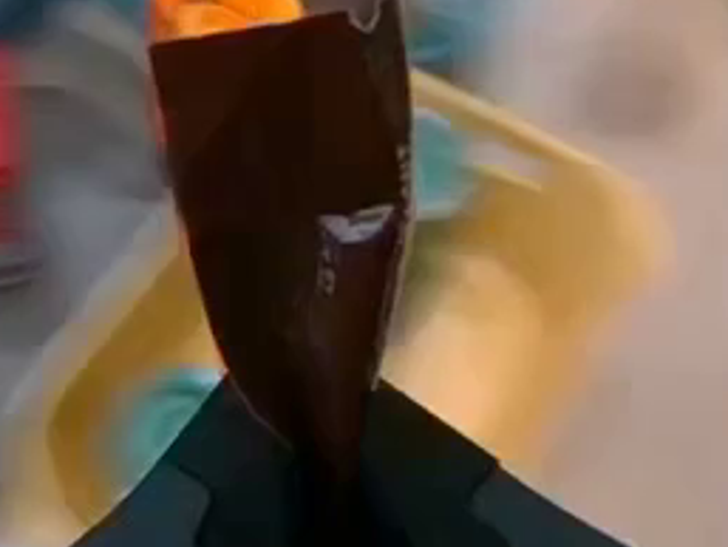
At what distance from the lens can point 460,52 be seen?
1.520 ft

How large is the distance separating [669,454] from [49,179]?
0.932 feet

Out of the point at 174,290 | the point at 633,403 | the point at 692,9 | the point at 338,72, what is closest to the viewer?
the point at 338,72

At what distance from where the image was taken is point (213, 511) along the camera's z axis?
6.6 centimetres

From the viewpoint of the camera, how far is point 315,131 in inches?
2.78

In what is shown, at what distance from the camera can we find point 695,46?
479 millimetres

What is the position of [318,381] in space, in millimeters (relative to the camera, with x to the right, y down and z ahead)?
(-4, 9, 79)

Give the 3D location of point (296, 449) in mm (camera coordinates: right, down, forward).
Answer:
(-6, 15, 81)

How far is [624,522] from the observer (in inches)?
14.84

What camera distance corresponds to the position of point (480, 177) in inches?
14.37

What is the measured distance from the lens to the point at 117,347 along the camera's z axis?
0.322 metres

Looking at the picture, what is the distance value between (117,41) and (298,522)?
1.329 ft

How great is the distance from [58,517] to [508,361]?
190 mm

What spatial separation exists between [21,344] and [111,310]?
81 millimetres

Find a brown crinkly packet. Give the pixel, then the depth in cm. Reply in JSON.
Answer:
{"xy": [290, 179], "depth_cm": 7.2}

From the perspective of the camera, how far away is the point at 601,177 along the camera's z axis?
1.108ft

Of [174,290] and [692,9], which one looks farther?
[692,9]
